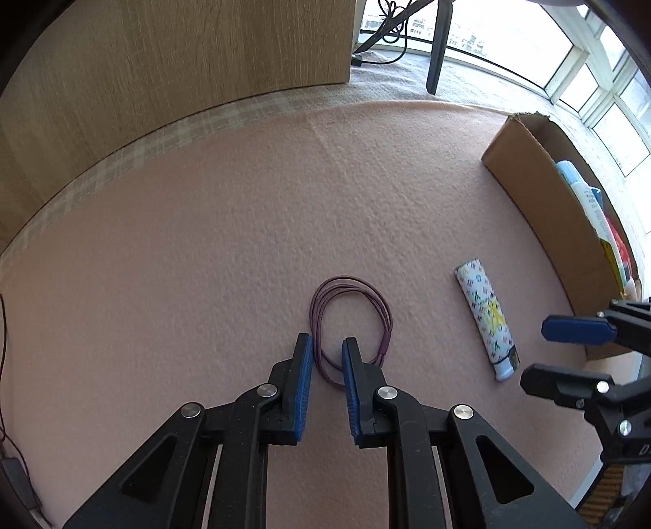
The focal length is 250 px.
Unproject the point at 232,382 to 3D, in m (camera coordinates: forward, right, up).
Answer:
(0.115, -0.048, -0.054)

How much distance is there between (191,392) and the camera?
0.360 feet

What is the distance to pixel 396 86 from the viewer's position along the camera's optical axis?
22.5 centimetres

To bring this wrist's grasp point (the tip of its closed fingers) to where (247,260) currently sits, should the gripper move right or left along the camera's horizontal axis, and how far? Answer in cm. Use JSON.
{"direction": "left", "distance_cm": 4.5}

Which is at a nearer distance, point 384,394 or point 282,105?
point 384,394

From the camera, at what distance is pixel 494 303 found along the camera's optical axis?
133mm

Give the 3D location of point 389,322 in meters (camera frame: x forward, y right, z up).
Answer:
(0.134, 0.035, -0.025)

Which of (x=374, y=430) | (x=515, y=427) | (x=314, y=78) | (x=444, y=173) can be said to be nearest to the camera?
(x=374, y=430)

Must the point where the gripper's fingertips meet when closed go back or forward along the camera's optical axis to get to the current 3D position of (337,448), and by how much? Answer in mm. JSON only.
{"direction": "back", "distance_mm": 21}

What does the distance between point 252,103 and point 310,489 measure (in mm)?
301

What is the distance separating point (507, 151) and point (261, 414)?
256mm

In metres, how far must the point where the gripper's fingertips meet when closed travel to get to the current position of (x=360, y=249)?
0.057

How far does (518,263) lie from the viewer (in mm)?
160

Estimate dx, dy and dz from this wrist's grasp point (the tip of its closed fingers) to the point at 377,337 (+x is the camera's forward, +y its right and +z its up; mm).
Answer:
(0, 28, 2)

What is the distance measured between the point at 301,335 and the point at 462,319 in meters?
0.100

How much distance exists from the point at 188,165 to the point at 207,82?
0.092 m

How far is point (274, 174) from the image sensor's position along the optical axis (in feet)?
0.520

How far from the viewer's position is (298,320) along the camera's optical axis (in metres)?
0.129

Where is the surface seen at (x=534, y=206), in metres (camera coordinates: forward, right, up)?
(0.161, 0.187, 0.064)

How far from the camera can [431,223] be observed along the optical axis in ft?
0.523

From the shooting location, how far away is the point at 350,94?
0.208 metres

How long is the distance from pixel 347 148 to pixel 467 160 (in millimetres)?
118

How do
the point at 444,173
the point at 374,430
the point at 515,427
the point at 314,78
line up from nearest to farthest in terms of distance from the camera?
the point at 374,430, the point at 515,427, the point at 444,173, the point at 314,78

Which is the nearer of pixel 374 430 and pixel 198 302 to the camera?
pixel 374 430

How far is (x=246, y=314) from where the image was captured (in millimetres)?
127

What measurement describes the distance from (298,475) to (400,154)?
0.758 ft

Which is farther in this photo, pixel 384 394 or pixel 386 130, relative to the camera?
pixel 386 130
